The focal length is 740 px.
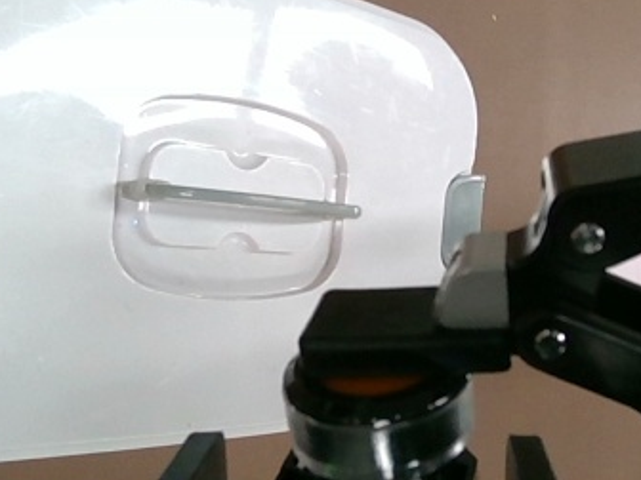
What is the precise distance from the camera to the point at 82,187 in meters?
0.328

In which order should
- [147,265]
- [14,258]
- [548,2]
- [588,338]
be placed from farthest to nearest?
1. [548,2]
2. [147,265]
3. [14,258]
4. [588,338]

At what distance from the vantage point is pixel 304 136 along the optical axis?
1.272ft

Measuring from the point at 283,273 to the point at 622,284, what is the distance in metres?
0.249

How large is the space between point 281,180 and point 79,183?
0.325 ft

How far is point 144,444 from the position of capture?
1.168 ft

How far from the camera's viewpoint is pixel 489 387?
0.699m

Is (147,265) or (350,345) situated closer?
(350,345)

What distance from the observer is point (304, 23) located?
38.2cm

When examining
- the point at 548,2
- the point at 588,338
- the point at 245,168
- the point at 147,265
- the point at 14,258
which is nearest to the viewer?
the point at 588,338

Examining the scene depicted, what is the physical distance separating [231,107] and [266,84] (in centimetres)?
2.2

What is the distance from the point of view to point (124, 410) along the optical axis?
34.8cm

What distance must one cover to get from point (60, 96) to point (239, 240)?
0.345 feet

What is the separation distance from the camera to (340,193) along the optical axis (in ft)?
1.323

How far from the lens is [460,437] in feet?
0.482

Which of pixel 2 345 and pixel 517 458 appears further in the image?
pixel 2 345

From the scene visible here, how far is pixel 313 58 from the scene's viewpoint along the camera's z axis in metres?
0.386

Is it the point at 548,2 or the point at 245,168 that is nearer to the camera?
the point at 245,168

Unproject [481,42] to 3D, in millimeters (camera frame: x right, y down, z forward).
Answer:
(148, -181, 660)

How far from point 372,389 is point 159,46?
9.46 inches

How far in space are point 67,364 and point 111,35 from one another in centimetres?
14.3

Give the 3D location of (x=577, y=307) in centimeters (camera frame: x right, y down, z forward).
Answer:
(5.1, 1.4, 14.3)

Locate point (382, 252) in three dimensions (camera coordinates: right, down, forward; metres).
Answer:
(0.036, 0.007, 0.422)
